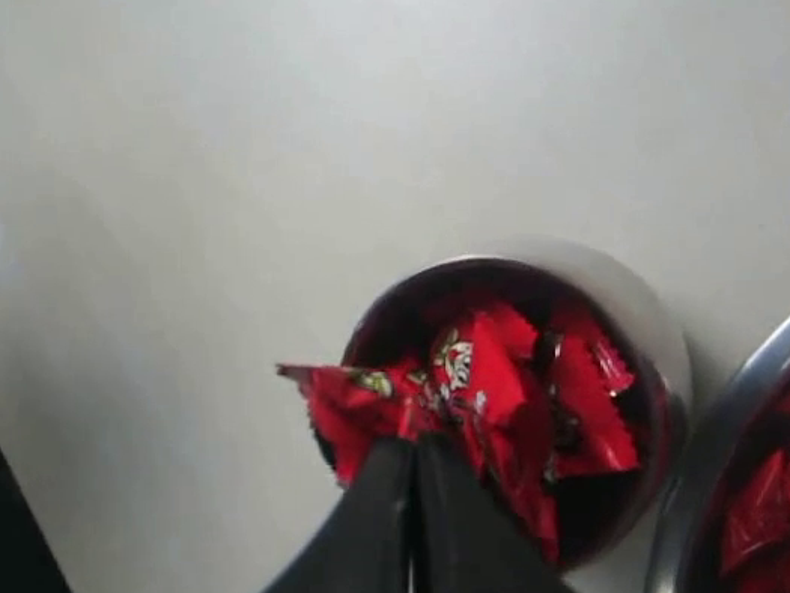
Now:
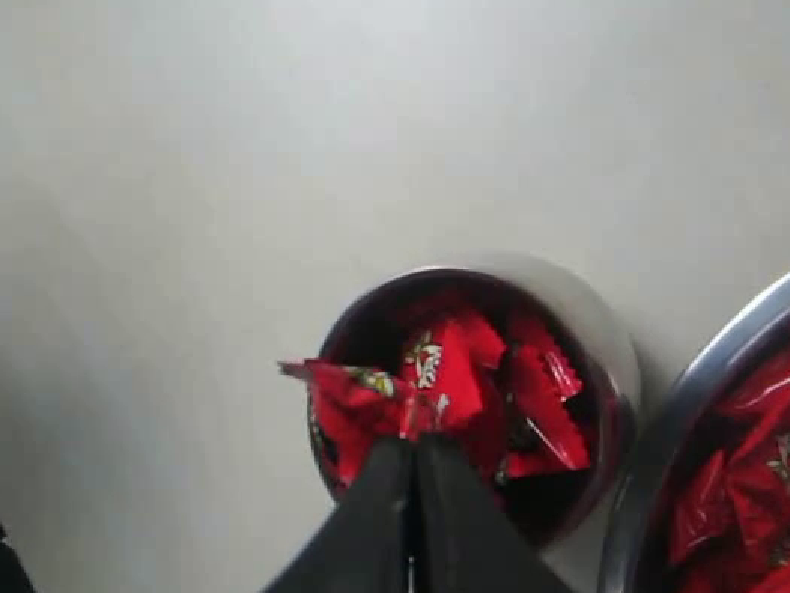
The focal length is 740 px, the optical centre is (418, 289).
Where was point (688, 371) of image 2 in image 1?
[747, 364]
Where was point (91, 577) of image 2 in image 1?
[122, 568]
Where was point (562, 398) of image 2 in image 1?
[611, 392]
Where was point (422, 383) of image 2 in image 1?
[454, 383]
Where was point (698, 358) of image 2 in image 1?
[756, 352]
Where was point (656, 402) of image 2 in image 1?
[710, 399]
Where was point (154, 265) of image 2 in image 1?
[183, 253]
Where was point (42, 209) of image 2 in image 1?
[72, 197]
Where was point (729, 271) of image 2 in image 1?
[788, 258]
